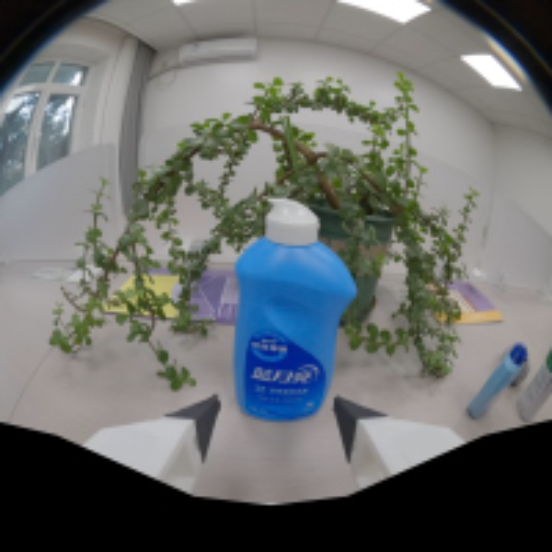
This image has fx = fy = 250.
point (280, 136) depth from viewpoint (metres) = 0.294
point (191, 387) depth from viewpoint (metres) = 0.231
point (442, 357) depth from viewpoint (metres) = 0.240
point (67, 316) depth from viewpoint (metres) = 0.301
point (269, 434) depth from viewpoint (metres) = 0.189
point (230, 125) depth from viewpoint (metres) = 0.265
